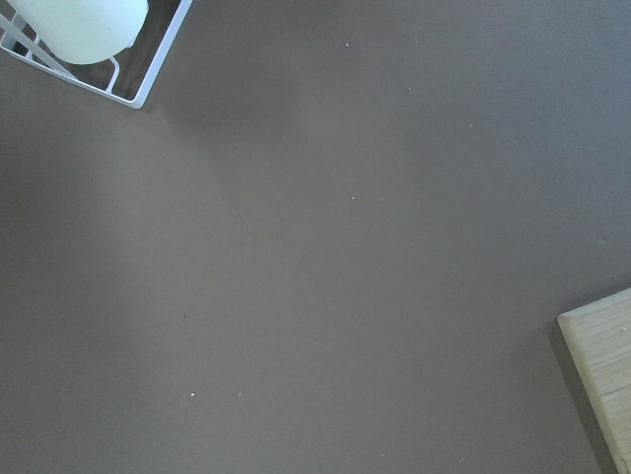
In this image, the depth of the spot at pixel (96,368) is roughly 37.3 centimetres.
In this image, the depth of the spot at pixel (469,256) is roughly 37.8 centimetres.
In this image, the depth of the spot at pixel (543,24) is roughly 40.0 centimetres.
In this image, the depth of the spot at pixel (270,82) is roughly 39.8 centimetres.
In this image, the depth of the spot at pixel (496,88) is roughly 39.4 centimetres.
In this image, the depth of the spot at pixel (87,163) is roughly 39.3 centimetres.
